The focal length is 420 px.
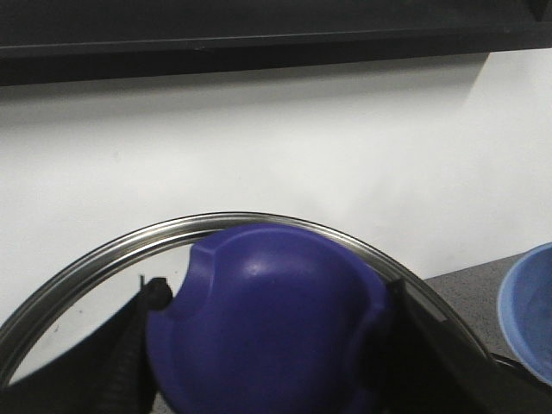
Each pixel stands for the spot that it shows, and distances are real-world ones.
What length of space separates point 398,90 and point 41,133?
310mm

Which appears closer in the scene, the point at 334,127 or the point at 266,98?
the point at 266,98

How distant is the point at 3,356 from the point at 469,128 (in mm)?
461

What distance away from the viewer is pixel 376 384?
95mm

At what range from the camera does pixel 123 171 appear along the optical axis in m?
0.35

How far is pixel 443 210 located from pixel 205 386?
47.4 cm

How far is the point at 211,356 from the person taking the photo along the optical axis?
9.8 cm

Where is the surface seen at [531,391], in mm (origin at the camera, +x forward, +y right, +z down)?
(68, 41, 32)

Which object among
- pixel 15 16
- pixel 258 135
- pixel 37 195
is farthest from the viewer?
pixel 258 135

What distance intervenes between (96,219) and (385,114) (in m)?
0.28

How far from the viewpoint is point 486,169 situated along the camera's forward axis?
50.7 centimetres

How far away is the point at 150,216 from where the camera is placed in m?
0.38

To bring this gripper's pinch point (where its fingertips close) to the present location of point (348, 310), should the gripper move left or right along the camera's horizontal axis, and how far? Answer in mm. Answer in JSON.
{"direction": "right", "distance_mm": 19}

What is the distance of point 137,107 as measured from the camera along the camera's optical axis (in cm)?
33.0

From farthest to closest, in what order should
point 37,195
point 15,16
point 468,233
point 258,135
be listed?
point 468,233 > point 258,135 > point 37,195 > point 15,16

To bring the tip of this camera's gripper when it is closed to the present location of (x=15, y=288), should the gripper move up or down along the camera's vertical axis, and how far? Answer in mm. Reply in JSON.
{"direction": "down", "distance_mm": 50}

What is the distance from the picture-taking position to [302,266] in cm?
11.8

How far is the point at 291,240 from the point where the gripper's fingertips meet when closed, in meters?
0.02

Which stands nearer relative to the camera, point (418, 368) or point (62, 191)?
point (418, 368)

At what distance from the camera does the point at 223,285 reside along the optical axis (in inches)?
4.31

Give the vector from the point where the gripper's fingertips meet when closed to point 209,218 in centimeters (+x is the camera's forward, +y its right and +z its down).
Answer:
(7.0, -2.9, -2.0)

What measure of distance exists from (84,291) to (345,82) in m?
0.30

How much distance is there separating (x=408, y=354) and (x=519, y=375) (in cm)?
32.8

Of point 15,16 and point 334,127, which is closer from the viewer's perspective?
point 15,16

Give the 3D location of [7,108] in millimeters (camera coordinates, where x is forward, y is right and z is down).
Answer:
(299, -187, -57)

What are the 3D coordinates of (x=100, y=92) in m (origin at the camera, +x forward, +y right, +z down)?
(0.316, -0.130, -0.072)

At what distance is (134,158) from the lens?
34.7 cm
